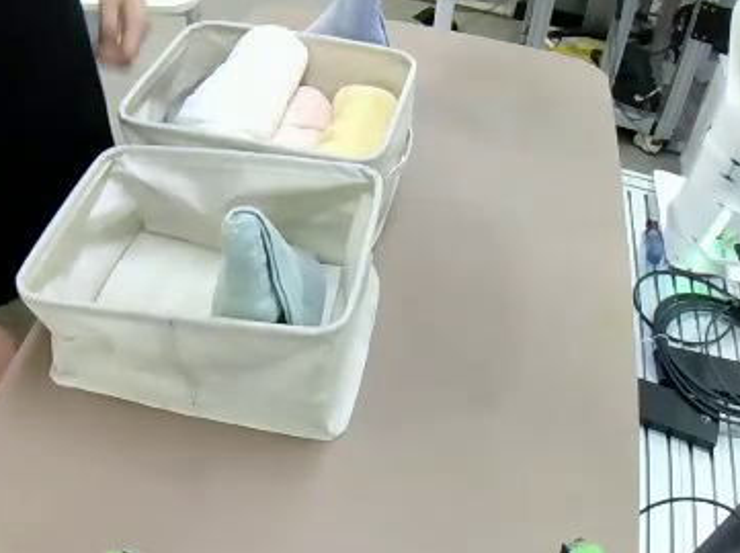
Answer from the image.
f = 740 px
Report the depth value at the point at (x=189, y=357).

The camera is 573mm from the point at (x=189, y=357).

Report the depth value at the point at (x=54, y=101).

The camera is 745mm from the point at (x=54, y=101).

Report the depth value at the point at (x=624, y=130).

The camera is 2689mm from the point at (x=624, y=130).

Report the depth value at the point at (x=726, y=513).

The camera is 769mm from the point at (x=726, y=513).

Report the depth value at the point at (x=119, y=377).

The camera is 612mm from the point at (x=119, y=377).

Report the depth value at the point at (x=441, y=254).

The camera is 803mm from the point at (x=441, y=254).

